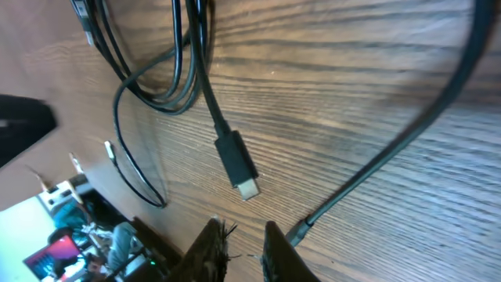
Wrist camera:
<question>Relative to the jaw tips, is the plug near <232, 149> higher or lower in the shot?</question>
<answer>The plug near <232, 149> is higher in the shot.</answer>
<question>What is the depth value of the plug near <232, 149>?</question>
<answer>Around 4.1 inches.</answer>
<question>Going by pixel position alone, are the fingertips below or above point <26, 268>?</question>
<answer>The fingertips appear above point <26, 268> in the camera image.</answer>
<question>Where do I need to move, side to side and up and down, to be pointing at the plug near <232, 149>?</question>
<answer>Move 0.3 inches left and 1.0 inches up to align with the plug near <232, 149>.</answer>
